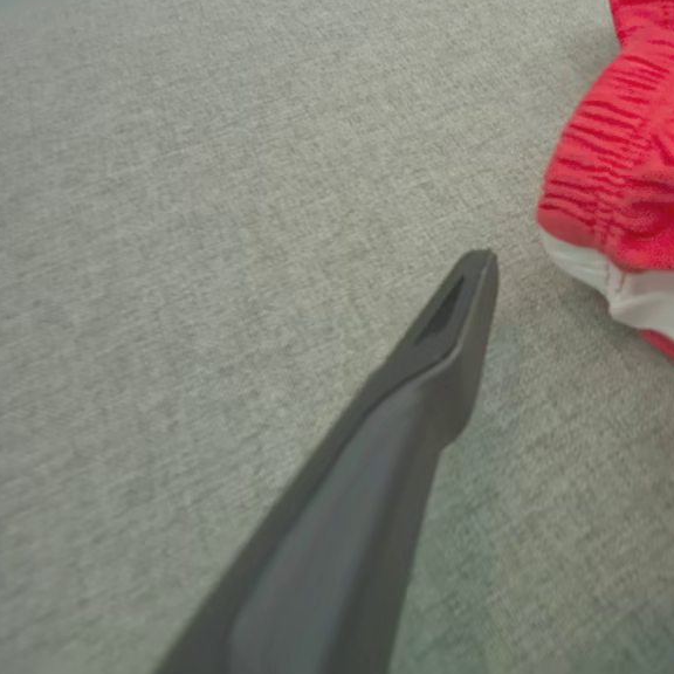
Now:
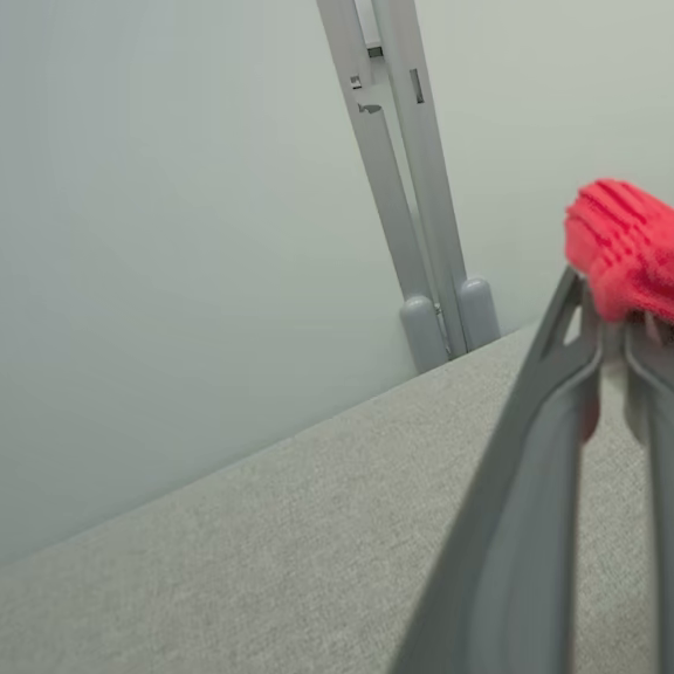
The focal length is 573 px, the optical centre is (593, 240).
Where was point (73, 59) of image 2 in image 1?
out of view
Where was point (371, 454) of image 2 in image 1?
out of view
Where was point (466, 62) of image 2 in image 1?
out of view
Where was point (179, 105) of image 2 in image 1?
out of view
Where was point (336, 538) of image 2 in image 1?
out of view
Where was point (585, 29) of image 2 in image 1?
out of view
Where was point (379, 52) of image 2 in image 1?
out of view
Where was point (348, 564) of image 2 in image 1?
out of view
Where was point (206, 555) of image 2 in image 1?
out of view
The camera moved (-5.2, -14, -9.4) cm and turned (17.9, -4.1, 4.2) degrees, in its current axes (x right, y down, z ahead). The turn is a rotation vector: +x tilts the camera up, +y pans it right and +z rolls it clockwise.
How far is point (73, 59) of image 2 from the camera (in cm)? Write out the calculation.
In image 1: out of view, so can't triangulate
Depth by eye: about 42.4 cm
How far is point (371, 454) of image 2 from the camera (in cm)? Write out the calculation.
In image 1: out of view, so can't triangulate
Depth by eye: about 34.4 cm
